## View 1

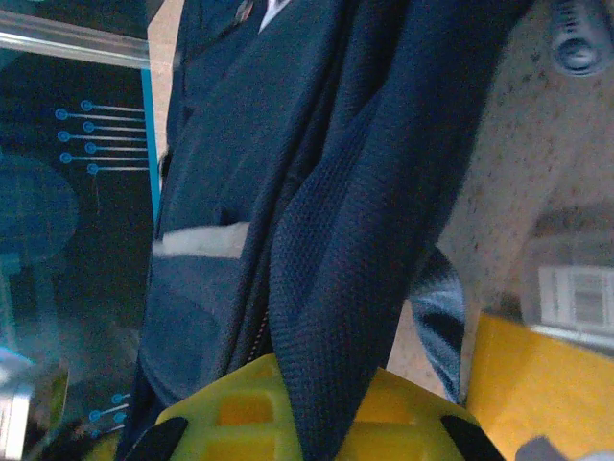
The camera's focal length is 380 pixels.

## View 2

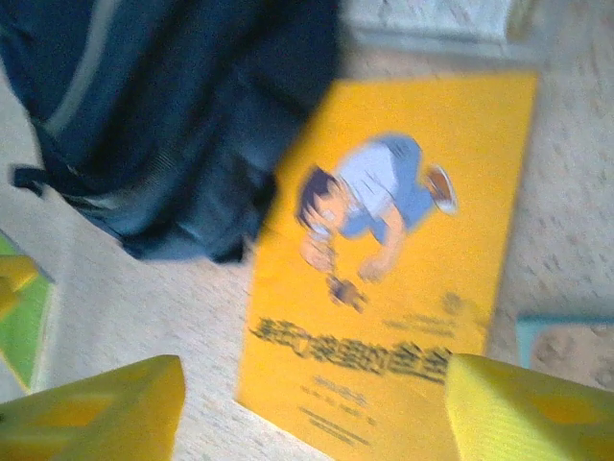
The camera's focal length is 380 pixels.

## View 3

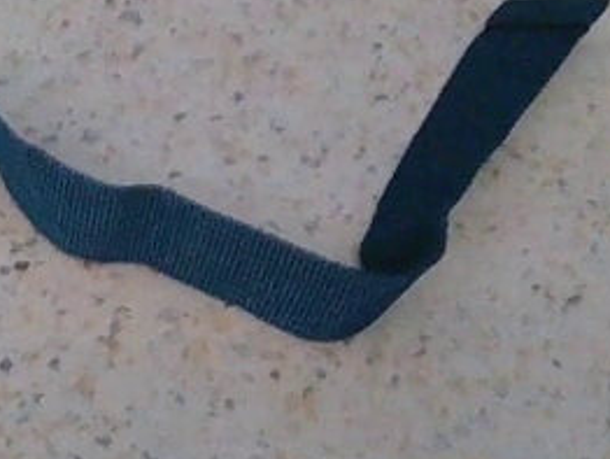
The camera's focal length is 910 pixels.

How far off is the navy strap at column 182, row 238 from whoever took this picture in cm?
About 16.8 cm.
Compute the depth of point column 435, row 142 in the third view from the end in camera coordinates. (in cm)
About 7.2 cm.
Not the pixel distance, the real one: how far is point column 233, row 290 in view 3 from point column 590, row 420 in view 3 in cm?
About 7.3 cm.
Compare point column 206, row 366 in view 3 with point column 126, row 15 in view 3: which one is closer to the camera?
Point column 206, row 366 in view 3.
